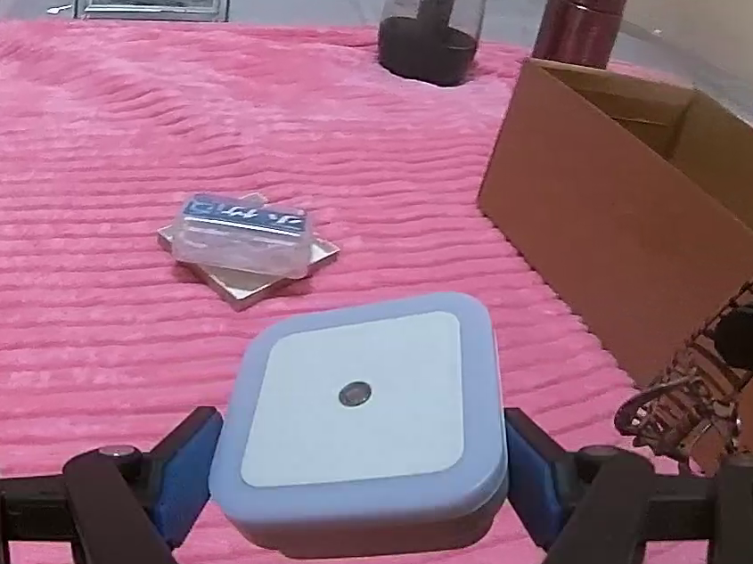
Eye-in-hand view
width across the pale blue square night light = 5.8 centimeters
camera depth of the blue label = 40.4 centimeters
